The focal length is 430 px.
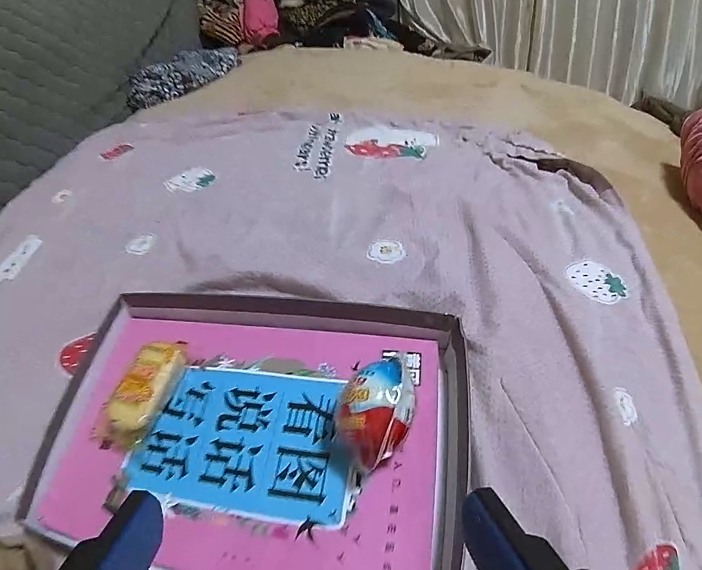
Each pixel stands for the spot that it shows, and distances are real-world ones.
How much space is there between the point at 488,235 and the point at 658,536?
1.094 feet

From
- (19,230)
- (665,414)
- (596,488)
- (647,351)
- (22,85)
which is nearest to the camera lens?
(596,488)

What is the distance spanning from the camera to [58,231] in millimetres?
491

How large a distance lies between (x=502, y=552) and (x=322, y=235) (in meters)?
0.393

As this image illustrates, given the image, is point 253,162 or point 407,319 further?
point 253,162

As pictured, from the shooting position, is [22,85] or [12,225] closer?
[12,225]

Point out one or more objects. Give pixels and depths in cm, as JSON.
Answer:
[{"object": "purple strawberry-print blanket", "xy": [459, 225], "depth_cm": 46.1}]

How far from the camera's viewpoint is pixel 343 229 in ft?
1.495

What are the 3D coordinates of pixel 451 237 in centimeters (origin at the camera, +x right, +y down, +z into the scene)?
(10.5, -5.2, 44.3)

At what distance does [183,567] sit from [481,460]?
0.214m

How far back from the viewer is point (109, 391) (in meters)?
0.313

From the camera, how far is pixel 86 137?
85.1 centimetres

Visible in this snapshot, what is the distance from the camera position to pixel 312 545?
0.229 m

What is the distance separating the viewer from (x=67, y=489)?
0.805 feet

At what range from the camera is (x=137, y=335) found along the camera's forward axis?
0.358 m

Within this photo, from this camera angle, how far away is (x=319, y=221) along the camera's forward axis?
468 millimetres

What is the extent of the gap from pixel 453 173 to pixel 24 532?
2.026ft

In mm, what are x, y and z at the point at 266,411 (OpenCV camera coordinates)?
(-62, 93, 303)
